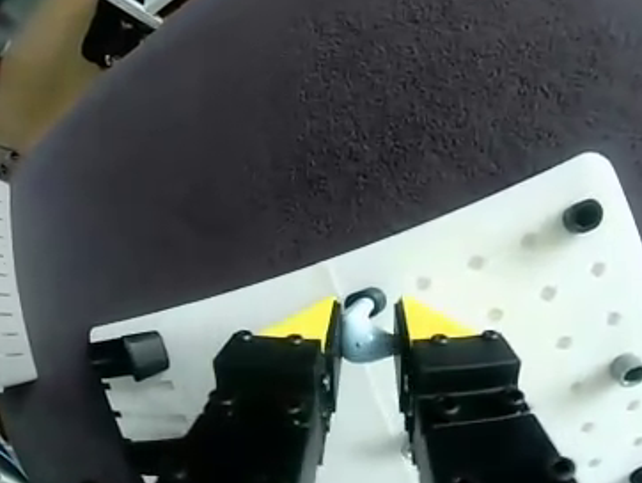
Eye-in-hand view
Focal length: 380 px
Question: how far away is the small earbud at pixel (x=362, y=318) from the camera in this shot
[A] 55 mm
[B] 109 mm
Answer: [B] 109 mm

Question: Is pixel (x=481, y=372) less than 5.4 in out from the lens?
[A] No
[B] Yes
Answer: [B] Yes

